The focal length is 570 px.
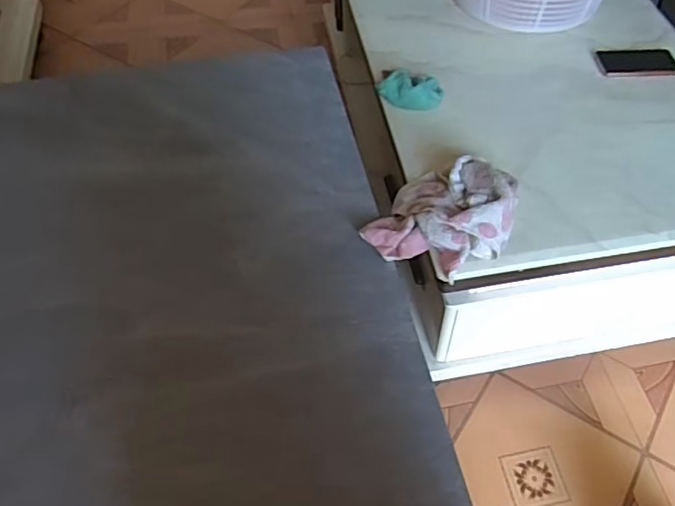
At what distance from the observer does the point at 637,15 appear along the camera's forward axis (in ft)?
4.159

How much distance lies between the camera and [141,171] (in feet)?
3.369

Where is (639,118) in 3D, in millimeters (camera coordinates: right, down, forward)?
(583, -255, 1060)

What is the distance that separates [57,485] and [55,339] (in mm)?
208

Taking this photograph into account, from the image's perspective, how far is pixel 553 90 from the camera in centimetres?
111.3

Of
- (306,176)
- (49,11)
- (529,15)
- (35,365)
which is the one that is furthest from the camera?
(49,11)

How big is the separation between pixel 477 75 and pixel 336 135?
330 mm

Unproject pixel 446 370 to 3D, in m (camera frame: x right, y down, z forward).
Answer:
(0.231, 0.247, 1.144)

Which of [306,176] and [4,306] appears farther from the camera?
[306,176]

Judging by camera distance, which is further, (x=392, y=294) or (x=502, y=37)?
(x=502, y=37)

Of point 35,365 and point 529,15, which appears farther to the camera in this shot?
point 529,15

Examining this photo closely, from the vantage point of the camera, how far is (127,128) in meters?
1.090

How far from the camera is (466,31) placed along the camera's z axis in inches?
50.53

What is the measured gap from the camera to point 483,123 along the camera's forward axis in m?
1.050

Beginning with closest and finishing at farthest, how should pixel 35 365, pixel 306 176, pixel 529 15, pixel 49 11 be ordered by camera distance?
pixel 35 365
pixel 306 176
pixel 529 15
pixel 49 11

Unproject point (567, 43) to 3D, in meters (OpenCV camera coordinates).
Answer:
(0.499, -0.449, 1.219)

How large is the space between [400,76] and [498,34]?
12.47 inches

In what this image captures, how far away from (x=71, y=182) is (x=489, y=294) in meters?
0.738

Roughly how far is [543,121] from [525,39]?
0.304 metres

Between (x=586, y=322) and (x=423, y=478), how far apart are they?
29.02 inches

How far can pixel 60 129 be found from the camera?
3.532 feet

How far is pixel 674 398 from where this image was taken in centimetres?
124.1

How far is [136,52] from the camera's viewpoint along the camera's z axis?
2.095 meters
